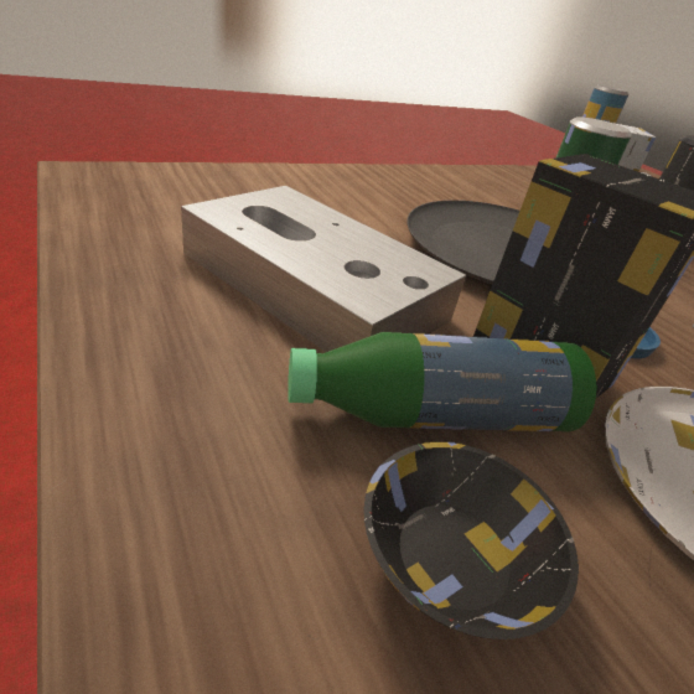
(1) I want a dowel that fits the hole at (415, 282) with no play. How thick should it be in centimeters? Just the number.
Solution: 1.9
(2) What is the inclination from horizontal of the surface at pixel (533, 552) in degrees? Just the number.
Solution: 50
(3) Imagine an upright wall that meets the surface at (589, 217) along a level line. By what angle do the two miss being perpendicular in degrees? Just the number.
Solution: 90
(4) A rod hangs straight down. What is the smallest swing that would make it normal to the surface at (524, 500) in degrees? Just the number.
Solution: 57
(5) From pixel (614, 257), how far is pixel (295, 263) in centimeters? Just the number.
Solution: 19.9
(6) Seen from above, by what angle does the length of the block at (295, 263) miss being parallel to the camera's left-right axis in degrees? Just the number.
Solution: 42
